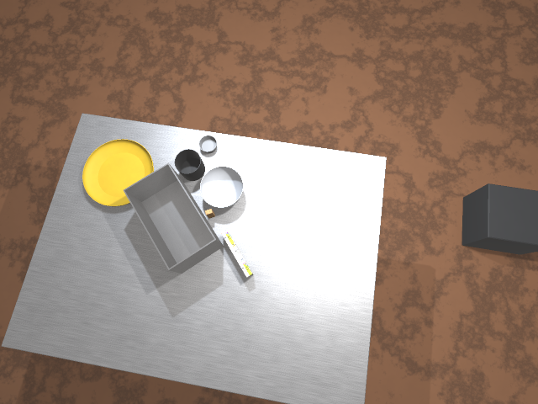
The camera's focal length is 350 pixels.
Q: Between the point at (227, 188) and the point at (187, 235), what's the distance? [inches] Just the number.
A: 8.1
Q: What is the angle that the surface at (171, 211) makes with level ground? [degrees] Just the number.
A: 0
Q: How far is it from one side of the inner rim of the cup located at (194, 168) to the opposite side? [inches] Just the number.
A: 3.3
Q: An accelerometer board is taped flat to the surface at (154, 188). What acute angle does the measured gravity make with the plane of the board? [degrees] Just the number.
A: 1
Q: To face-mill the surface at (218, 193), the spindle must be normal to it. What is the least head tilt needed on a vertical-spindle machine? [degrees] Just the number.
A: 2
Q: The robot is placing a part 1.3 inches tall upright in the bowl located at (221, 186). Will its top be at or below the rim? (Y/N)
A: Y.
